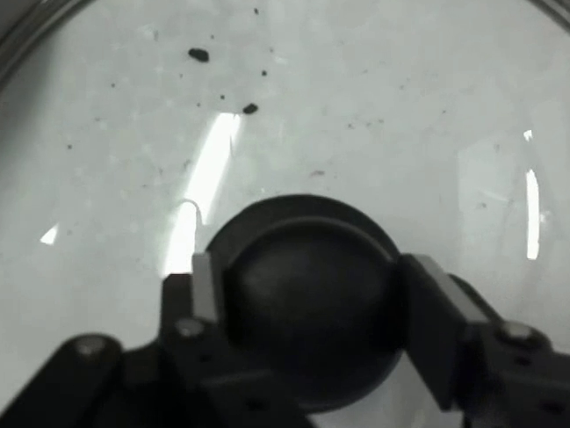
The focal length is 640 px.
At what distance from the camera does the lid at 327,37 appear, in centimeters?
21.4 centimetres
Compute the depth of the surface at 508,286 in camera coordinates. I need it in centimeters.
21.3 centimetres
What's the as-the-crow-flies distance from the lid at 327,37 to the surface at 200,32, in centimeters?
4.1 centimetres
